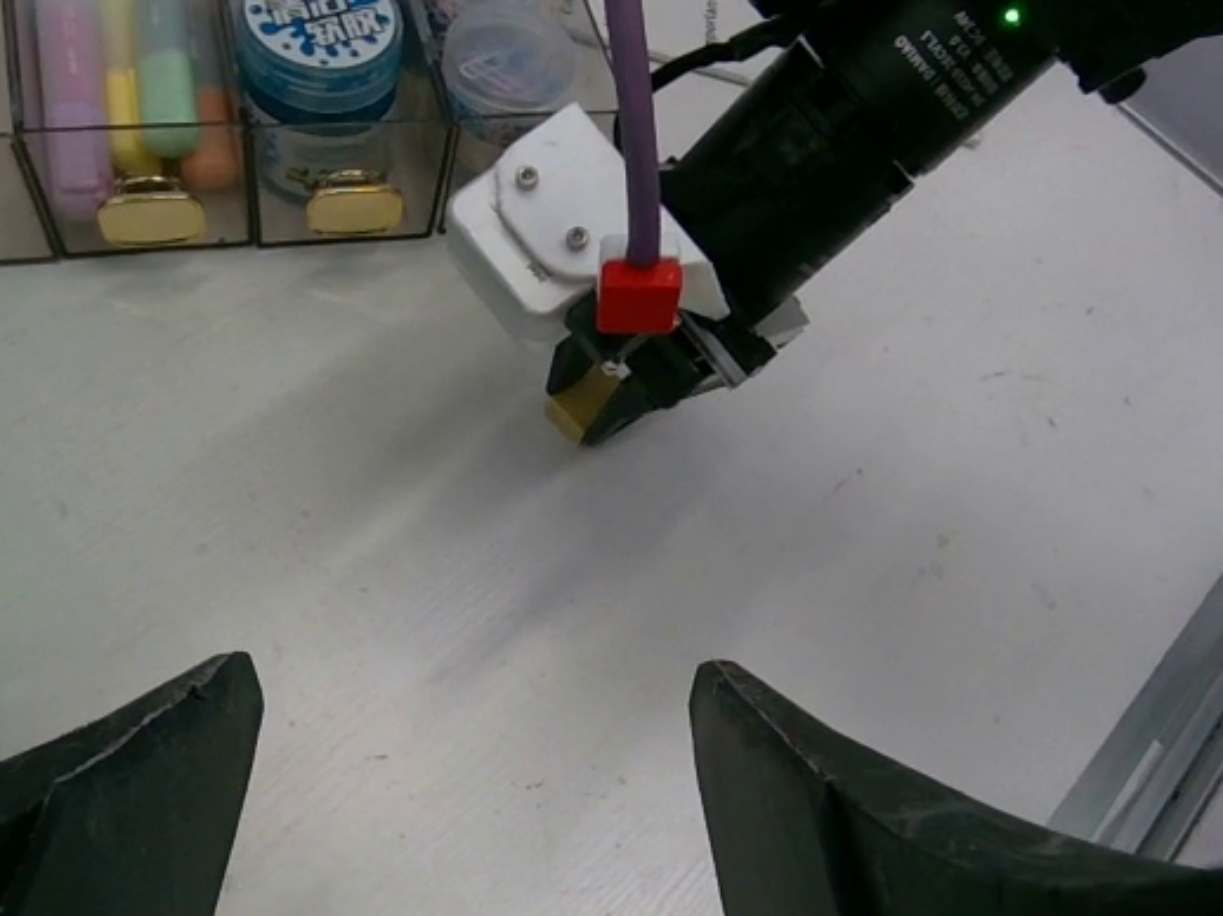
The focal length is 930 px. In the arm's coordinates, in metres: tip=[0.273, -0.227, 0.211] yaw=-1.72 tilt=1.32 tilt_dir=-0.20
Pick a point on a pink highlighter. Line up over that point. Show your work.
Pink highlighter: pixel (67, 93)
Where the gripper would land: (378, 849)
Offset right in the picture ≈ -0.148 m
Offset up in the picture ≈ 0.284 m
Picture right, in the arm's axes = (cos(yaw), sin(yaw)) = (cos(-1.72), sin(-1.72)) = (-0.149, -0.989)
Picture up, in the arm's axes = (-sin(yaw), cos(yaw)) = (0.989, -0.149)
Move = offset right × picture right + offset up × picture up = -0.148 × (-0.149, -0.989) + 0.284 × (0.989, -0.149) = (0.303, 0.104) m
Goal = tip + move = (0.273, -0.227) + (0.303, 0.104) = (0.576, -0.123) m
Distance to move = √(0.303² + 0.104²) = 0.320 m
Lined up to begin with (within 0.02 m)? 0.320 ≥ 0.02, so no
